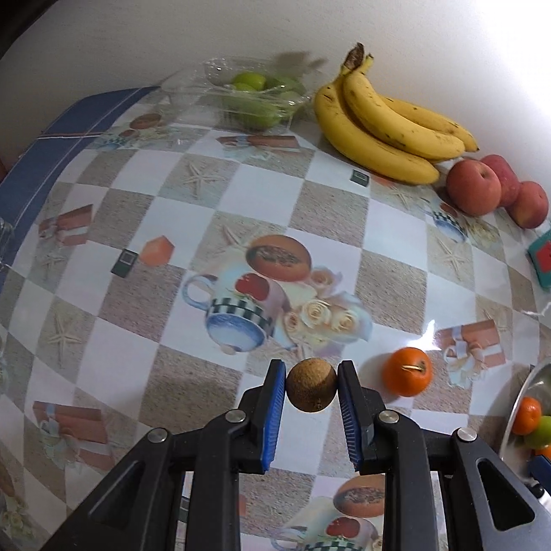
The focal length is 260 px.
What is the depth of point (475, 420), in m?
0.183
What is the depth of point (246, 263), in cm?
19.6
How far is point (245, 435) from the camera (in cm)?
7.2
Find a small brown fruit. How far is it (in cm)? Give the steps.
Pixel: (311, 389)
Opposite edges: (311, 357), (311, 413)
Size in the image = 413 − 357 = 56 px
True size ≈ 2.6 cm
Depth = focal length × true size / size in the image = 260 × 2.6 / 56 = 12.1 cm
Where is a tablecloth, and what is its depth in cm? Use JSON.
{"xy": [261, 195], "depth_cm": 21.8}
